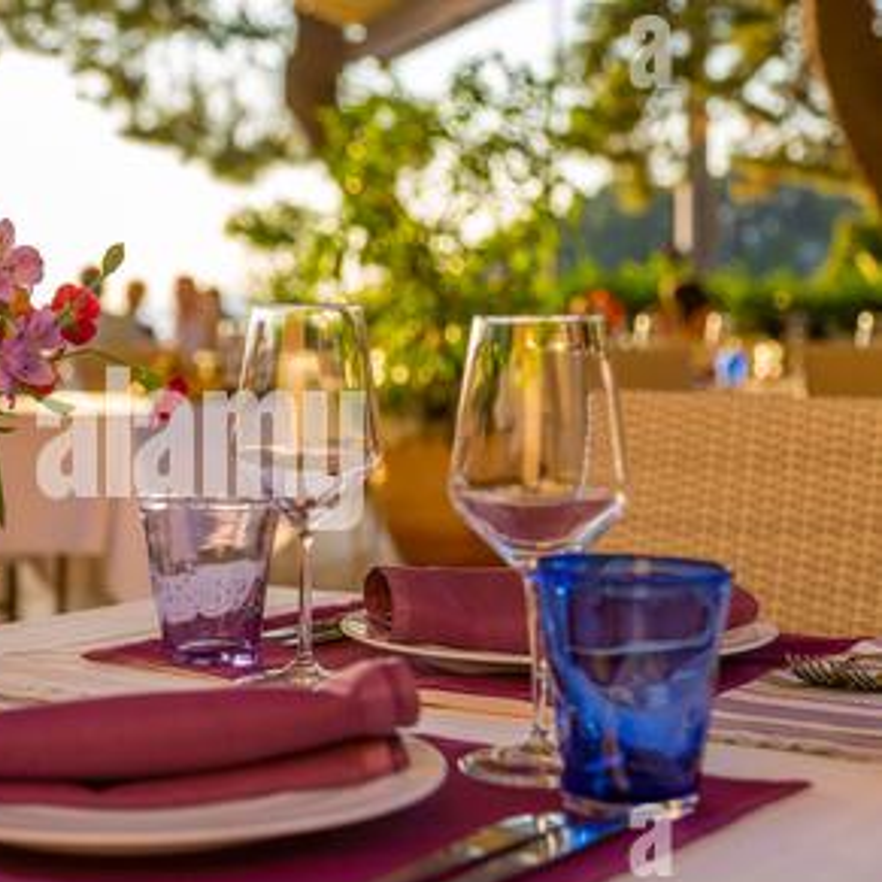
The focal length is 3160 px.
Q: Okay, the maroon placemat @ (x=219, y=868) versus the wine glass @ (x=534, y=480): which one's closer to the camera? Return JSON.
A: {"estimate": "maroon placemat"}
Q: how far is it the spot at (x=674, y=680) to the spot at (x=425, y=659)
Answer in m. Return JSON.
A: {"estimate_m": 0.42}
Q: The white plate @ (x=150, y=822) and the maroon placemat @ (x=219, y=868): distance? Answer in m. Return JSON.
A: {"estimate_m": 0.03}
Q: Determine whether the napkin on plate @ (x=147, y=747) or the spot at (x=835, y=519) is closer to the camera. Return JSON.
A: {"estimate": "napkin on plate @ (x=147, y=747)"}
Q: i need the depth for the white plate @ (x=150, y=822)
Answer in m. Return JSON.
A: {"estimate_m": 1.33}
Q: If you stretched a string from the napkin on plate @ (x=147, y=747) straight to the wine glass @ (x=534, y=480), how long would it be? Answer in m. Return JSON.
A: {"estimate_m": 0.29}
